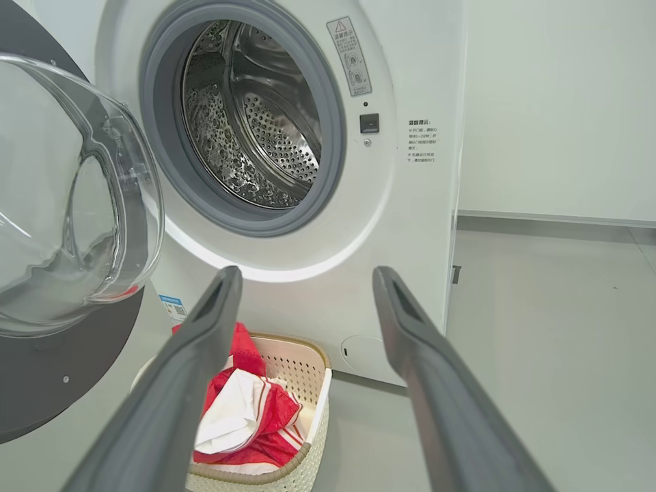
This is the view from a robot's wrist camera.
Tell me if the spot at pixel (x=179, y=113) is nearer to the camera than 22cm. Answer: No
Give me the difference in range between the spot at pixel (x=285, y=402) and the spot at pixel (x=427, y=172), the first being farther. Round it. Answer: 9cm
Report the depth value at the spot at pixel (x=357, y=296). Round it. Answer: 54cm
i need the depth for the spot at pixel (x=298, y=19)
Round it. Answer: 39cm
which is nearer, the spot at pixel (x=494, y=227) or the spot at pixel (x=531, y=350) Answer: The spot at pixel (x=531, y=350)
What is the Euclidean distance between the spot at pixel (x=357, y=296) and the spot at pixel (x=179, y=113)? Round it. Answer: 43cm
